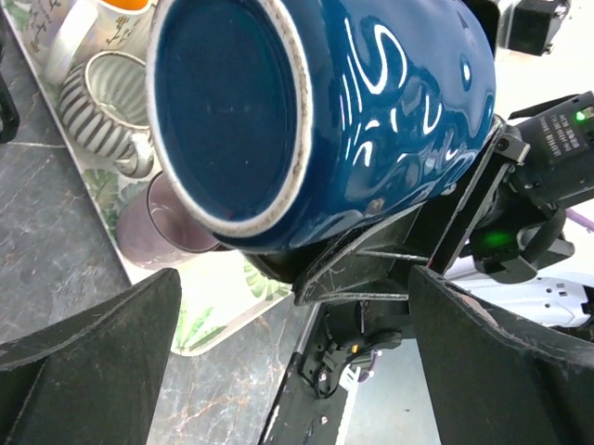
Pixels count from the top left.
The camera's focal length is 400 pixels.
Please tell me the depth of the spot at pixel (142, 165) as seen from the camera. (Unit: inches)
Answer:
15.5 inches
Please tell me the depth of the spot at pixel (159, 101) as seen from the camera. (Unit: inches)
Answer:
4.7 inches
Please tell me the depth of the spot at pixel (174, 412) as seen from the camera. (Unit: inches)
Answer:
15.7 inches
